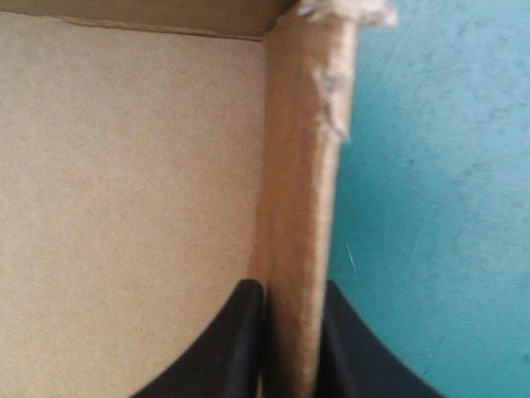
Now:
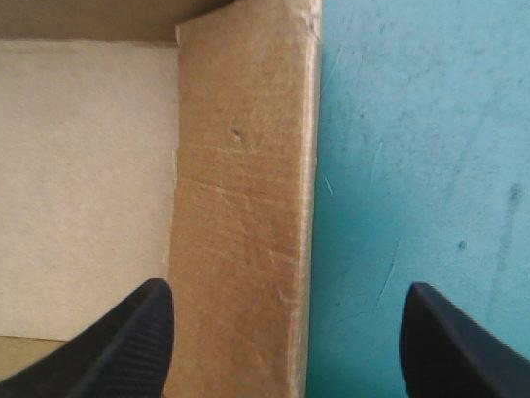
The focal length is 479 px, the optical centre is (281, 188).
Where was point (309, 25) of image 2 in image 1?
moved
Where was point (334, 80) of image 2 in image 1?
[375, 102]
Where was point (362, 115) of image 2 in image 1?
[411, 160]
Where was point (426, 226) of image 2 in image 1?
[483, 326]
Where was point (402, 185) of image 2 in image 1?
[456, 267]
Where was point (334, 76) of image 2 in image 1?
[376, 96]
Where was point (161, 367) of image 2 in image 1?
on the gripper
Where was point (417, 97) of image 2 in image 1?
[500, 143]
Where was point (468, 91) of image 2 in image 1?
out of view
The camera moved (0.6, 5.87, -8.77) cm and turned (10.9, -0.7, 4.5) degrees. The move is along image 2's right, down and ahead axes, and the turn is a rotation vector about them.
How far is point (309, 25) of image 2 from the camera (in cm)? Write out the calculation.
Same point in image 1: it moved, so can't triangulate
Depth by eye ≈ 15.5 cm
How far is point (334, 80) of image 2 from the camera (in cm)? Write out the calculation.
Same point in image 1: (375, 102)
Lens distortion: small
With the camera's turn undone = (375, 102) rotated by (-10.9, 0.7, -4.5) degrees = (376, 187)
Shift in y = 187 - 80 = 107 px
Pixels from centre = 187 - 188 = -1 px
Depth = (focal length · move down - pixels from centre · move ahead) / shift = (479 · 5.87 - (-1) · (-8.77)) / 107 = (2811.73 - 8.77) / 107 = 2802.96 / 107 = 26.2 cm
